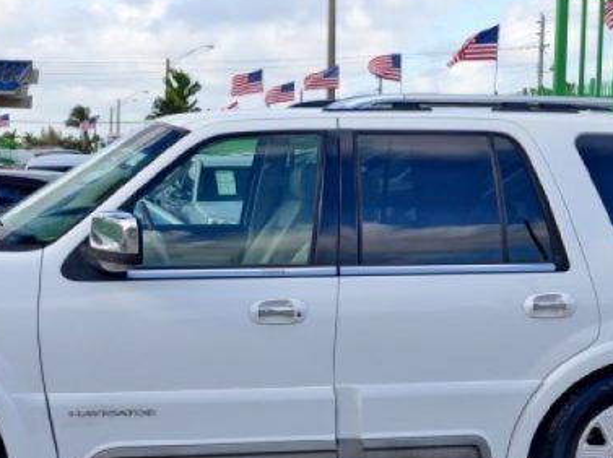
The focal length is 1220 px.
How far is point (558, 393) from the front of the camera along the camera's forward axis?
16.5 feet

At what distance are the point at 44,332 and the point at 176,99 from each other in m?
63.1

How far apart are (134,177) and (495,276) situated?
1517 mm

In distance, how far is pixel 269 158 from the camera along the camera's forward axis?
5032 millimetres

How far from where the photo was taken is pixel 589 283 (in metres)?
5.09

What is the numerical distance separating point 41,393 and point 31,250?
1.83 feet

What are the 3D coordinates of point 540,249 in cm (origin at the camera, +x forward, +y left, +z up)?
(511, -97, -9)

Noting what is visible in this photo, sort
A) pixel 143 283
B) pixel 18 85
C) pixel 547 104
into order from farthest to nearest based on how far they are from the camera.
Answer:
pixel 18 85, pixel 547 104, pixel 143 283

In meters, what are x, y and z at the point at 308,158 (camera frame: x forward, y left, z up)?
(5.03, -0.01, 0.29)

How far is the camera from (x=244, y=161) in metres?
5.01

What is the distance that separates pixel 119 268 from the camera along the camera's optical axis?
15.1 feet

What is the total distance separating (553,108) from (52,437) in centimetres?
268

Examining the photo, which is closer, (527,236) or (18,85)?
(527,236)

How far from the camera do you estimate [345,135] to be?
506 centimetres

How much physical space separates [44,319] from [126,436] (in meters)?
0.55

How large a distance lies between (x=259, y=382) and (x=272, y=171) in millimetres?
883

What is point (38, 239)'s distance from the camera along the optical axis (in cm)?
479

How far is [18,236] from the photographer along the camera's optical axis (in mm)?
4848

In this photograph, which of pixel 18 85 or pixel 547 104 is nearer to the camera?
pixel 547 104

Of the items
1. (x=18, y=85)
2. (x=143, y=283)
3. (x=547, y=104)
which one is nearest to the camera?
(x=143, y=283)

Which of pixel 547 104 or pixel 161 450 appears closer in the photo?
pixel 161 450

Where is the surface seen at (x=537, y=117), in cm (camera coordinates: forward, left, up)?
(532, -99, 48)

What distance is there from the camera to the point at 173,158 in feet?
15.9
